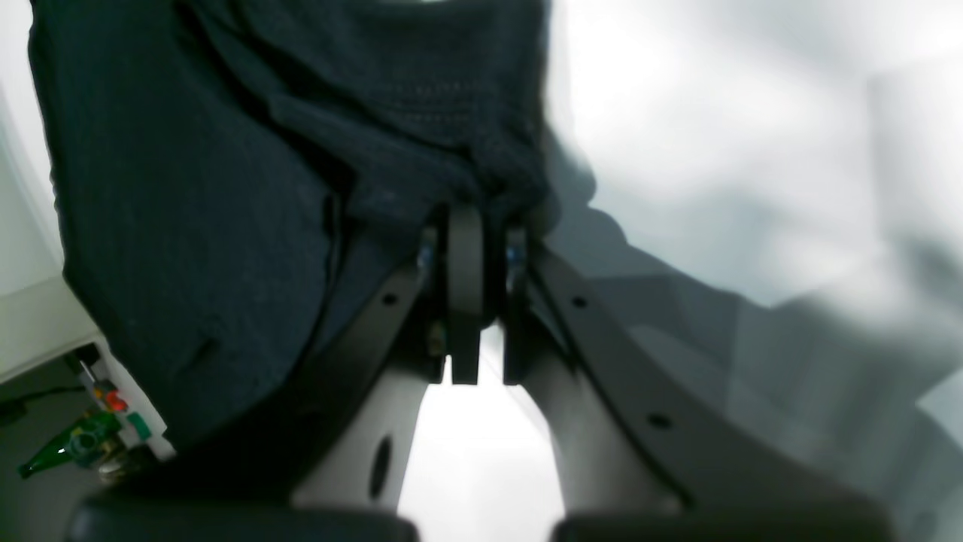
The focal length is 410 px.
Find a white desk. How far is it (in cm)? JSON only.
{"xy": [29, 324], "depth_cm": 52.9}
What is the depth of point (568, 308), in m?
0.082
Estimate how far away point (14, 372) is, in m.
0.514
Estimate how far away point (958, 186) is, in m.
0.078
